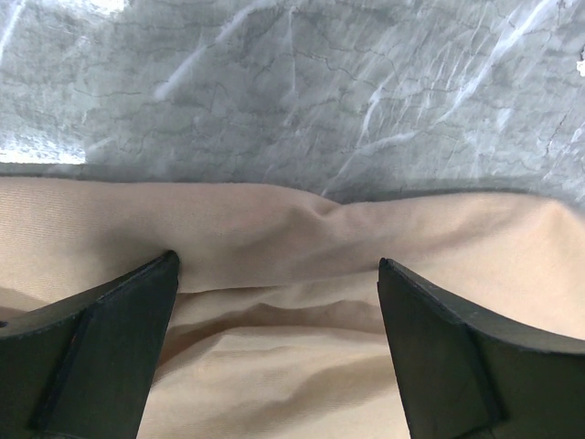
(1) Please report the distance between the lens and the tan cloth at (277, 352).
1) 19.0 cm
2) 12.7 cm
Solution: 1
